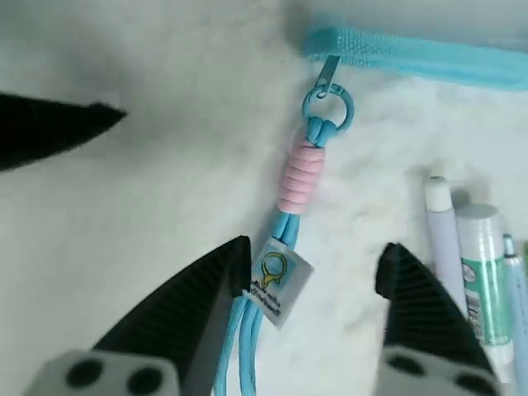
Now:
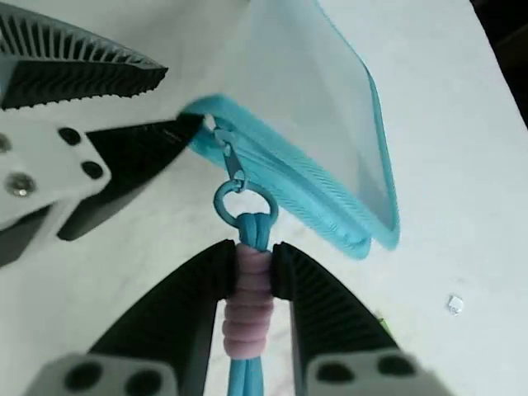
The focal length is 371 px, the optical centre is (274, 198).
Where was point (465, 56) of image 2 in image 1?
out of view
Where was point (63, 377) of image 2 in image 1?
on the gripper
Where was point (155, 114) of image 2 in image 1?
out of view
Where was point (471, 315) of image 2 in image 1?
out of view
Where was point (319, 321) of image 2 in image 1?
on the gripper
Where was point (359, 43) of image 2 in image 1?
out of view
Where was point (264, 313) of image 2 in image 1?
moved
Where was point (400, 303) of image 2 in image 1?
out of view
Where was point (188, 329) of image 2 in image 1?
on the gripper
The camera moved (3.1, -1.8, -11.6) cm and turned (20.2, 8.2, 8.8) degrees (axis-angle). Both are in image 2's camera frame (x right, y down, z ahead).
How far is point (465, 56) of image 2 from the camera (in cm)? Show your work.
Match in image 1: out of view, so can't triangulate
Depth by eye ≈ 35.7 cm
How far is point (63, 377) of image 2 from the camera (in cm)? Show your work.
Match in image 1: it moves with the camera, so can't triangulate
Depth by eye ≈ 7.1 cm
